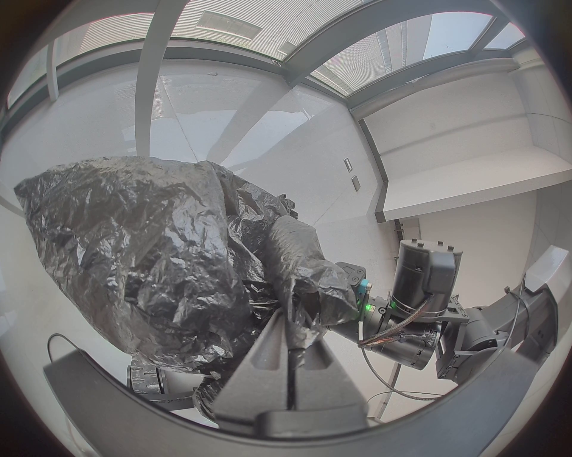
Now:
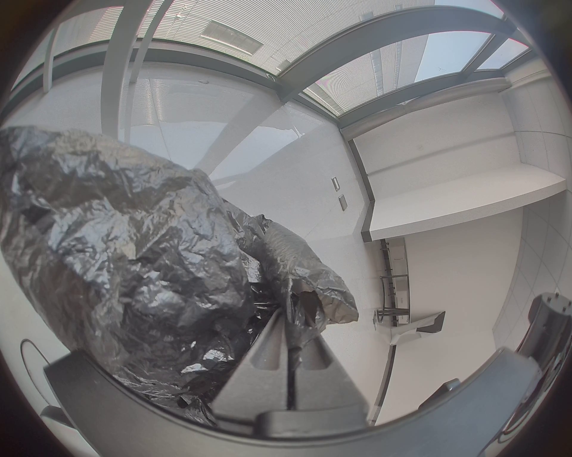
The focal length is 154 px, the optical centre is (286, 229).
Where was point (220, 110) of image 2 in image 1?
[230, 98]
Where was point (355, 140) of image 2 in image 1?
[366, 120]
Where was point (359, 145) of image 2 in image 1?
[369, 125]
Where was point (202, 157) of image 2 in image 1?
[215, 145]
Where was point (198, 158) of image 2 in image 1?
[212, 146]
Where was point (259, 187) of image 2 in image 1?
[274, 170]
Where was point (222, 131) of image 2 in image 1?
[235, 119]
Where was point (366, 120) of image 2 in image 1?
[376, 99]
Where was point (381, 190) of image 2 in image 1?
[394, 170]
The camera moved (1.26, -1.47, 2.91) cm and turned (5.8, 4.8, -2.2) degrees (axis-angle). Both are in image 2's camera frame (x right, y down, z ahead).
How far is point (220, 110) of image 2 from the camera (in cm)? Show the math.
Match in image 1: (230, 98)
Lens distortion: too large to triangulate
Depth by eye ≈ 46.6 cm
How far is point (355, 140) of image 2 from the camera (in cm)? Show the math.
Match in image 1: (366, 120)
Lens distortion: too large to triangulate
Depth by eye ≈ 200.6 cm
